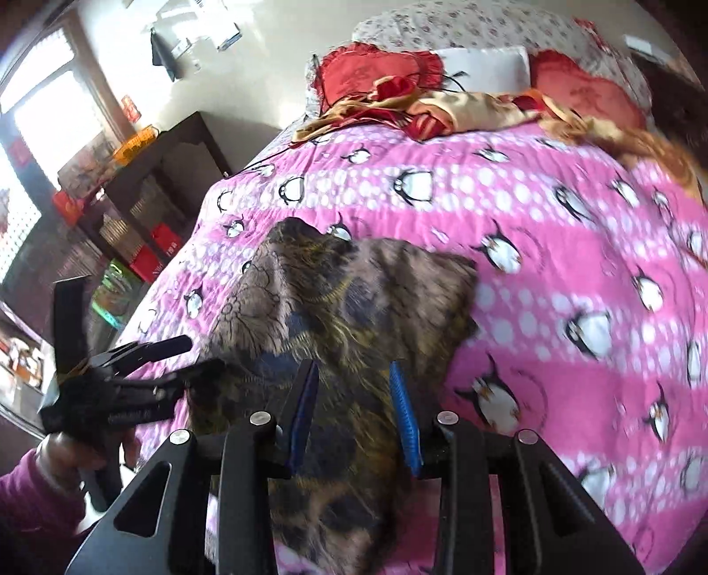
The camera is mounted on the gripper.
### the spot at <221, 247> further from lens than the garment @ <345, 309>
Yes.

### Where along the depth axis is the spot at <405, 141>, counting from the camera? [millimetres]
Around 351 millimetres.

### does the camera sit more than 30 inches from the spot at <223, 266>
No.

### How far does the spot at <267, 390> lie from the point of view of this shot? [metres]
The depth is 0.192 metres.

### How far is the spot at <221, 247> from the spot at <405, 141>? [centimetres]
Approximately 31.8 centimetres.

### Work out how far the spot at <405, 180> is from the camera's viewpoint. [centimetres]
Its depth is about 29.5 centimetres.

